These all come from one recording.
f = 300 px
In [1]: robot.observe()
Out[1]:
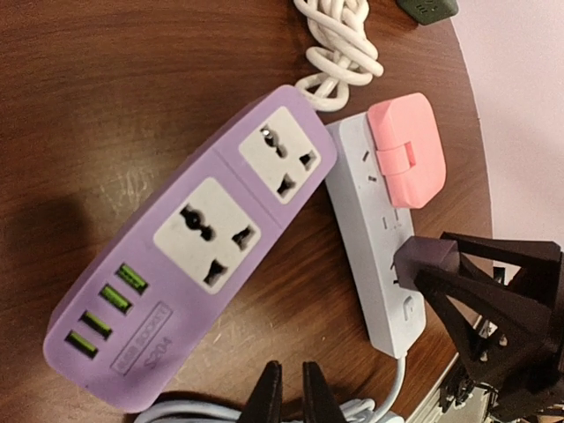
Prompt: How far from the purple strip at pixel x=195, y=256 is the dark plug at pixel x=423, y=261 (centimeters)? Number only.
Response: 12.5

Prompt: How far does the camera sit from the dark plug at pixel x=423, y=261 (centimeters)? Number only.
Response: 15.9

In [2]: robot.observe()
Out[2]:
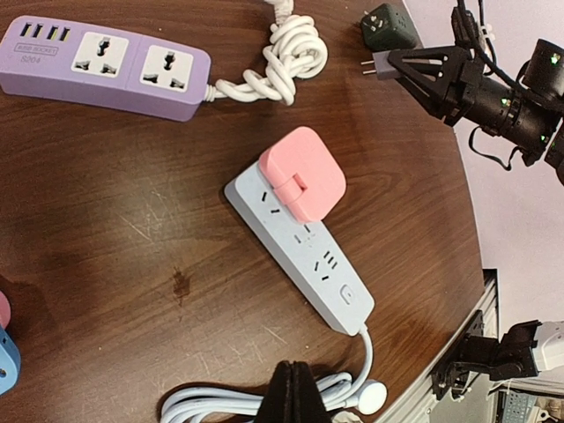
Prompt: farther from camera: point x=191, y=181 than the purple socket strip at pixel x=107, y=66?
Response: Yes

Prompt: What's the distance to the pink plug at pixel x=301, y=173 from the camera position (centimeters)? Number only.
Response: 21.4

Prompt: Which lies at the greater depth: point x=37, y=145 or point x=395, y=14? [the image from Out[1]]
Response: point x=395, y=14

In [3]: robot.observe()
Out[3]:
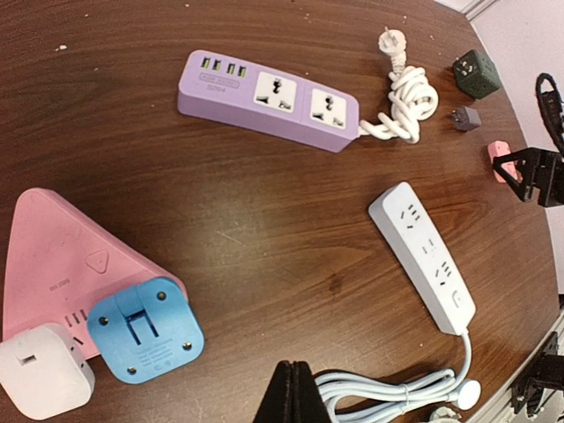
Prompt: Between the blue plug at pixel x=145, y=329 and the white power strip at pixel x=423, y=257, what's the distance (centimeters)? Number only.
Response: 23.8

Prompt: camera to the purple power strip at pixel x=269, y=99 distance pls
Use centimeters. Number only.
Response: 22.8

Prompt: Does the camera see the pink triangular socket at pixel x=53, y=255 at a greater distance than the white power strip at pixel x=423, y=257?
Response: No

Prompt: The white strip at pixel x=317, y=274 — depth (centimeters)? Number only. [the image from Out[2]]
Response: 23.4

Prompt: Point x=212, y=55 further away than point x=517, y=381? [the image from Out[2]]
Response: No

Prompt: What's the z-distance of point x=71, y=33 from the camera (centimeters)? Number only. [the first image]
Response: 9.3

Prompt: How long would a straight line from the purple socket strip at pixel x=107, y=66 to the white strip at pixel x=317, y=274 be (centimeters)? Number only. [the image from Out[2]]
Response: 22.0

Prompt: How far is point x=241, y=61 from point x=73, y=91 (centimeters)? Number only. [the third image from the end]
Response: 9.1

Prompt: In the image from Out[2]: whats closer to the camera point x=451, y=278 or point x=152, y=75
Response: point x=152, y=75

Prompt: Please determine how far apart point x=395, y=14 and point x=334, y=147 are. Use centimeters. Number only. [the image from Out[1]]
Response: 23.2

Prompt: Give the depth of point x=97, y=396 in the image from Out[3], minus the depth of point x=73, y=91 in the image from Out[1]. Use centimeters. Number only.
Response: 6.9

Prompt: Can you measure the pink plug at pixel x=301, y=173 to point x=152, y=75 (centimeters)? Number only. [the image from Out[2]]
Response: 12.8

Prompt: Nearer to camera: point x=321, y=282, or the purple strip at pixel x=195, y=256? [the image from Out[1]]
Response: purple strip at pixel x=195, y=256

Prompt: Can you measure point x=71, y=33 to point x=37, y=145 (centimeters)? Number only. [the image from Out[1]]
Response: 5.5

